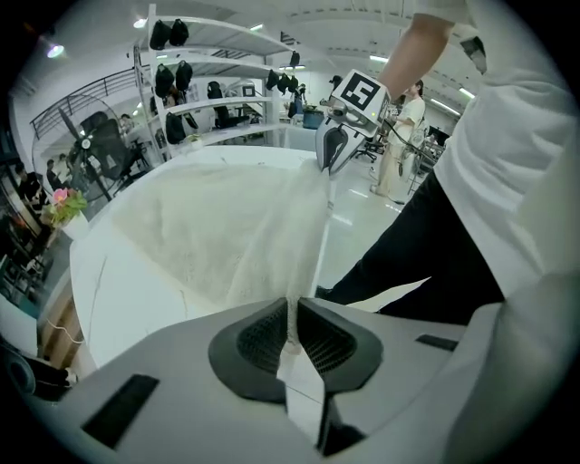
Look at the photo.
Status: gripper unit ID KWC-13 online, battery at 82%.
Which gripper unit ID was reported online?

The gripper unit ID reported online is KWC-13.

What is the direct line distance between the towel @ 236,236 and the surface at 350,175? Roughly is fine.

234cm.

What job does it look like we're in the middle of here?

Someone seems to be spreading or folding a towel on a white table using hand-held grippers.

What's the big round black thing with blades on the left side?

A fan

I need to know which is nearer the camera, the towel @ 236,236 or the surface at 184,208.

The towel @ 236,236.

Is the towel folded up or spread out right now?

It's mostly spread out, with its near side pulled up by the grippers.

